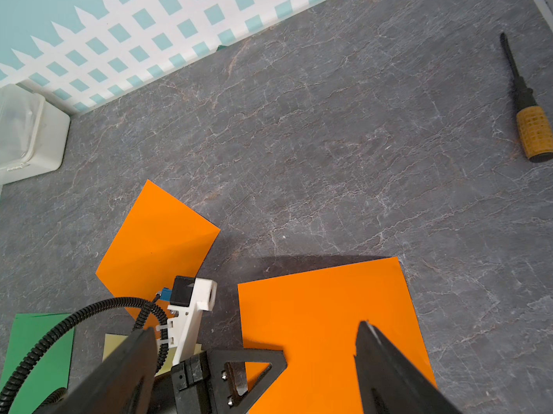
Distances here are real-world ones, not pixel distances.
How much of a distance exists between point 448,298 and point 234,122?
0.372 meters

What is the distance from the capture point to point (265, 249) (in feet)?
1.222

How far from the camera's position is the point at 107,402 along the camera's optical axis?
0.227 ft

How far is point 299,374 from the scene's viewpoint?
0.281m

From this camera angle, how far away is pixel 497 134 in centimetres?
32.7

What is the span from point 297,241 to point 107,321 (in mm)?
350

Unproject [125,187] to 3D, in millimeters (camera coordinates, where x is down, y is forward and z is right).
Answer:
(-36, 488, -300)

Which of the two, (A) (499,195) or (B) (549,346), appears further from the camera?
(A) (499,195)

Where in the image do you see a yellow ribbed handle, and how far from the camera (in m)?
(535, 131), 0.301 m

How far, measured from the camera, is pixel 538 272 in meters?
0.287

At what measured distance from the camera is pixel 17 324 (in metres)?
0.484

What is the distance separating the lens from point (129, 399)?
3.10 inches

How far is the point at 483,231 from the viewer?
1.008 ft

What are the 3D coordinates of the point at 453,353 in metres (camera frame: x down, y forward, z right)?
(0.139, 0.288, 0.177)

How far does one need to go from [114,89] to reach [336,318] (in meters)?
0.663

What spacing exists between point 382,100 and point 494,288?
0.799 ft

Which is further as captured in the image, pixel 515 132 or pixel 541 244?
pixel 515 132

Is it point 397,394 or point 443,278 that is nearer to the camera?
point 397,394
